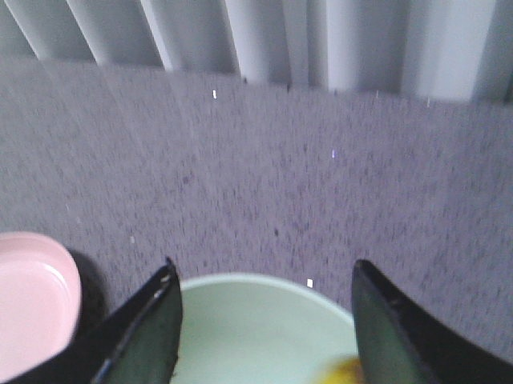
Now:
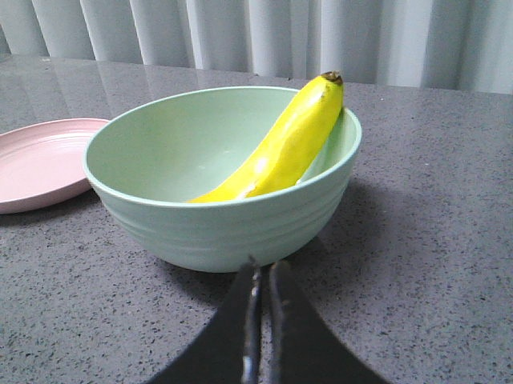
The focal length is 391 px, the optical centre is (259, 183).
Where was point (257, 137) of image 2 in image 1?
[262, 334]
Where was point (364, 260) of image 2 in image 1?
out of view
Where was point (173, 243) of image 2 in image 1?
out of view
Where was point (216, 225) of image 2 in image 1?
out of view
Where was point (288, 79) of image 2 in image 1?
[287, 88]
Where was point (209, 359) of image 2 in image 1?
on the gripper
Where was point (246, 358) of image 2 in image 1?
on the gripper
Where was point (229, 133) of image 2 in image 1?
[218, 328]
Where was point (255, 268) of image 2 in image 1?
on the gripper
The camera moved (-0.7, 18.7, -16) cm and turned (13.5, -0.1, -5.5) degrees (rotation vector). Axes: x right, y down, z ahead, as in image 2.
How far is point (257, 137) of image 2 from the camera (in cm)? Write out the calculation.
In image 1: (262, 334)
Lens distortion: small
Without the rotation = (262, 334) rotated by (-13.5, 0.1, 5.5) degrees = (242, 452)
Shift in y = 452 - 137 = 315 px
Pixels from centre = 452 - 183 = 269 px
Depth = (focal length × move down - pixels from centre × move ahead) / shift = (391 × 18.7 - 269 × (-16)) / 315 = (7311.7 - (-4304)) / 315 = 11615.7 / 315 = 36.9 cm
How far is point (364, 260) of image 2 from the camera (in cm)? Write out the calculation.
In image 1: out of view, so can't triangulate
Depth ≈ 29.5 cm
